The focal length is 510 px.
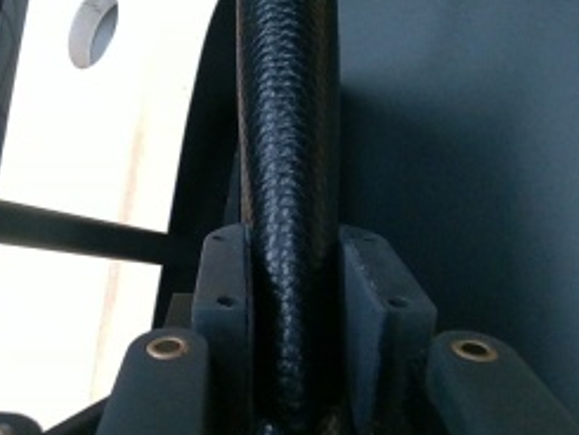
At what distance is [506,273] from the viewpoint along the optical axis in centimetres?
15.9

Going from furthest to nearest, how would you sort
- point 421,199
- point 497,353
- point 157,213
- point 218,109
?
point 157,213
point 218,109
point 421,199
point 497,353

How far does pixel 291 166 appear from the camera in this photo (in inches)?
3.40

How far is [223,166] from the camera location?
212mm

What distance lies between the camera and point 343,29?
7.87 inches

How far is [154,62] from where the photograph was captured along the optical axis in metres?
0.264

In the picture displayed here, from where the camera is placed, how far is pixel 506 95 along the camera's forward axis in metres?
0.166

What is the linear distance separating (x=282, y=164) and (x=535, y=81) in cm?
11.1

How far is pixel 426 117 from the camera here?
17.9 centimetres

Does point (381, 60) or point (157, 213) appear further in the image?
point (157, 213)

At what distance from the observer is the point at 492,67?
0.557 ft

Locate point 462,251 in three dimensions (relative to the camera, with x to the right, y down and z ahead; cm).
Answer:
(5.4, 1.1, 16.7)

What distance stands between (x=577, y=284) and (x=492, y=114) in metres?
0.057

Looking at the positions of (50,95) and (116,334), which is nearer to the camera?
(116,334)

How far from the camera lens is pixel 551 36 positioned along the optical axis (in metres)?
0.161

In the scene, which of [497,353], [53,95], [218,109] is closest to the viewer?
[497,353]

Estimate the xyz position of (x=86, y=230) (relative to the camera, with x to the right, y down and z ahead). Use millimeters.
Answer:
(-61, 4, 149)

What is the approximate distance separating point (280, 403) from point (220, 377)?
14 millimetres

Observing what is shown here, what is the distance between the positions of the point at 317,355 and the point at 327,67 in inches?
1.96

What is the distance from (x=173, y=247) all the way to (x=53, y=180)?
0.539ft

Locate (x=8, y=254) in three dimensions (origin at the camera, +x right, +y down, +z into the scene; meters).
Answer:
(-0.186, 0.024, 0.322)

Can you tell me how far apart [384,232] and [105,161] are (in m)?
0.169

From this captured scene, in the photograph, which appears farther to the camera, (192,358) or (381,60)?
(381,60)
